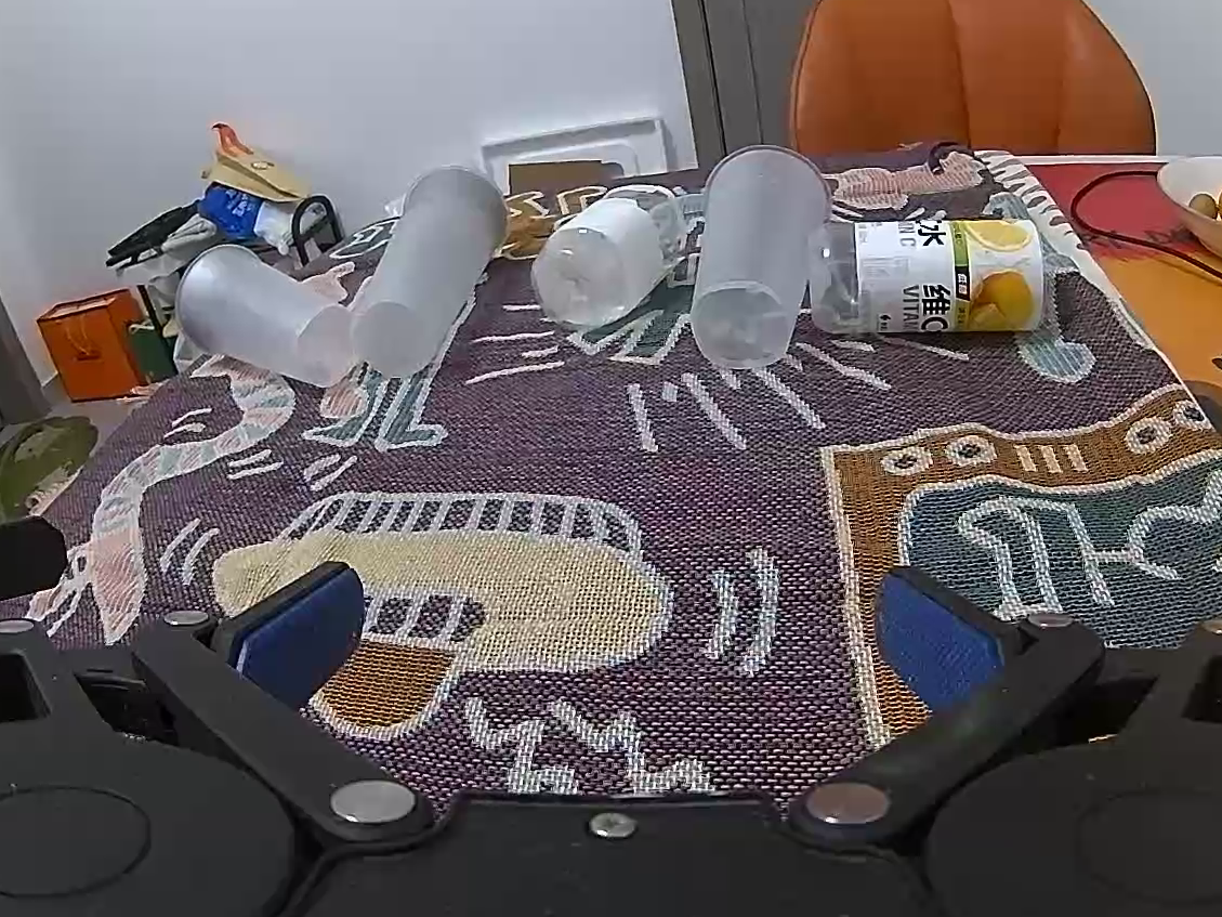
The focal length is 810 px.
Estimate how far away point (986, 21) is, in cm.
87.3
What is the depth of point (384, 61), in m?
1.876
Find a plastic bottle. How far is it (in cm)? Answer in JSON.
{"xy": [603, 259], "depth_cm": 48.3}
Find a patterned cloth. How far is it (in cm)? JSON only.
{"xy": [621, 558], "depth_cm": 32.3}
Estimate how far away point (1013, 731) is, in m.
0.065
